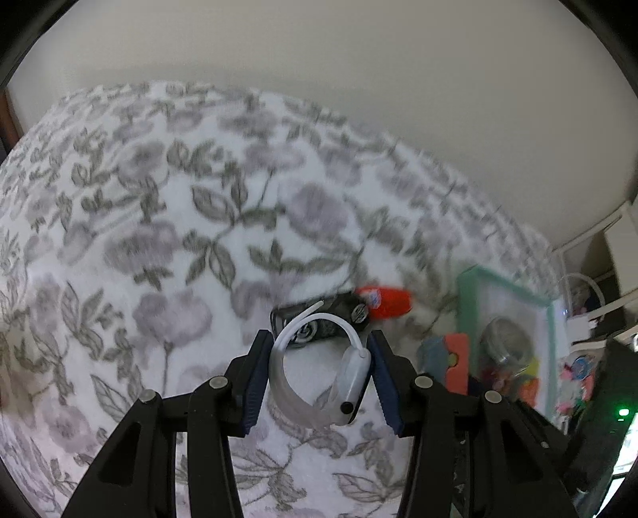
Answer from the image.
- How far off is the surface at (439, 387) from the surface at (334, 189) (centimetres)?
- 21.9 centimeters
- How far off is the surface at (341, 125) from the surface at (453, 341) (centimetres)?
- 29.6 centimeters
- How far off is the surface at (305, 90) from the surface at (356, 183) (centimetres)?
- 19.2 centimeters
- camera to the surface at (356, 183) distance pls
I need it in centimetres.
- 25.8 centimeters
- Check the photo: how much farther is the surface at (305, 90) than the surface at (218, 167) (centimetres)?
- 7.5 centimeters
